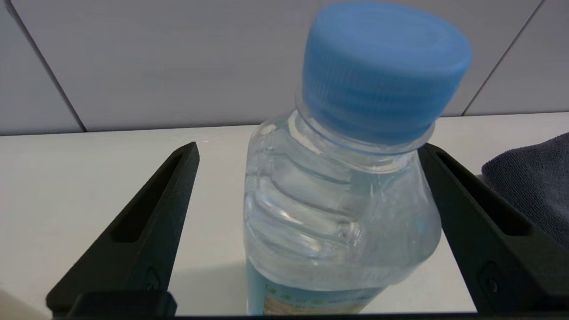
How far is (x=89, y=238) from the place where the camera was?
8.02 inches

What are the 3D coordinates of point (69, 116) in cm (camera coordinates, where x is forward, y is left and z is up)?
(25.6, 19.8, 4.3)

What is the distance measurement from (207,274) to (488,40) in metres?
0.318

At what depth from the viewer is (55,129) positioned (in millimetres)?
264

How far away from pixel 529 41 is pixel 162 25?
1.099ft

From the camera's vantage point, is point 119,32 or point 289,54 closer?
point 119,32

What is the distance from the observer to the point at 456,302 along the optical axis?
0.199 m

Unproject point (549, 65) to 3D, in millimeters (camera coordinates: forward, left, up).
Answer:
(306, -280, 106)

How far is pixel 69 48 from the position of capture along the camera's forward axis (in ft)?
0.697

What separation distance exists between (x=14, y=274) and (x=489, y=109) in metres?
0.471

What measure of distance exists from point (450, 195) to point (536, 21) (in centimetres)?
27.4

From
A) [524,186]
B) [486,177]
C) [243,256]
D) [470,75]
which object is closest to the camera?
[243,256]

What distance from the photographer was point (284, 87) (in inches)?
10.76

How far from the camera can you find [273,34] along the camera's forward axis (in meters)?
0.232

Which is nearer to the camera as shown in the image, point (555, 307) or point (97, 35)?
point (555, 307)

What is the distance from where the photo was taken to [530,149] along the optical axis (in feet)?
0.794

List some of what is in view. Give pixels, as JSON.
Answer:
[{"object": "soda water", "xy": [338, 200]}]

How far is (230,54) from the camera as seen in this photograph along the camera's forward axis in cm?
23.8
